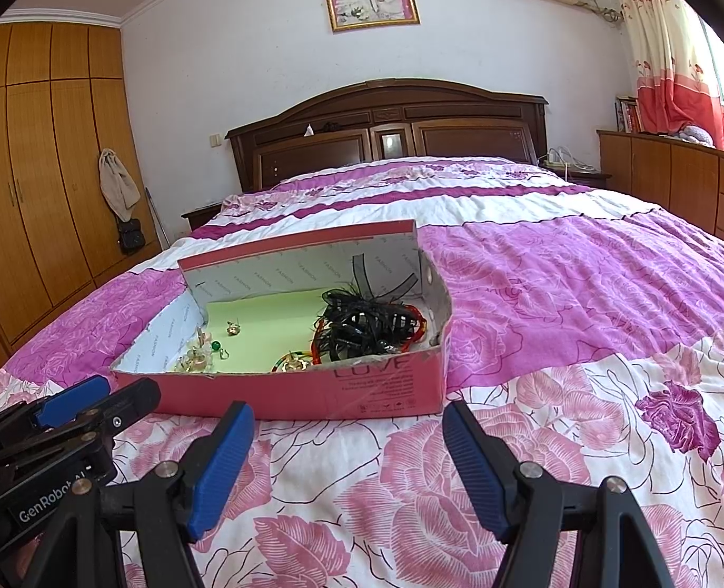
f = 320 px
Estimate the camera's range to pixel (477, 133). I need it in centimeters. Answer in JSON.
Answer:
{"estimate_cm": 166.8}
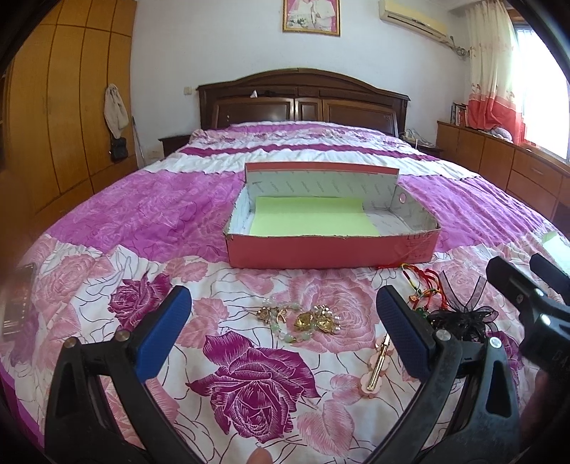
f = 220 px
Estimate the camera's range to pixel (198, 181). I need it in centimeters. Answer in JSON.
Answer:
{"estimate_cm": 53.7}
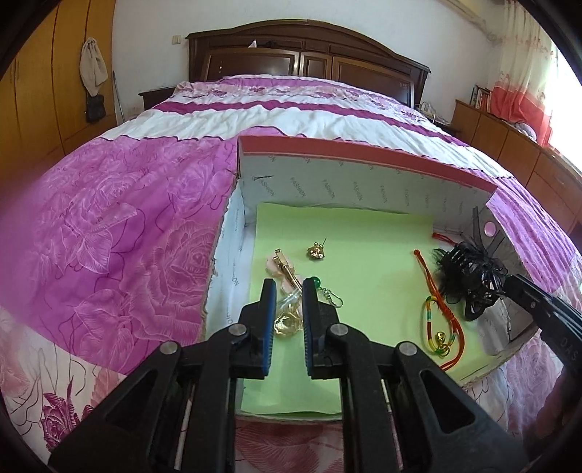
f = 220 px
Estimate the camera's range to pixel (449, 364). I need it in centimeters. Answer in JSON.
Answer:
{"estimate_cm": 10.8}
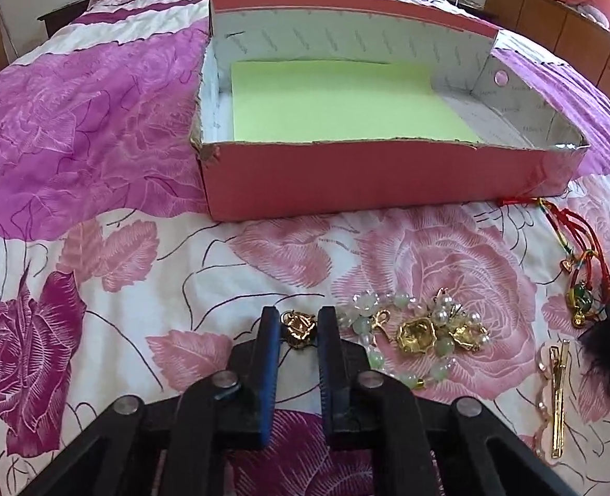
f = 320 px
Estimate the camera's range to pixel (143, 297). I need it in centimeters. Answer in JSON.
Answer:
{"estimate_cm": 11.8}
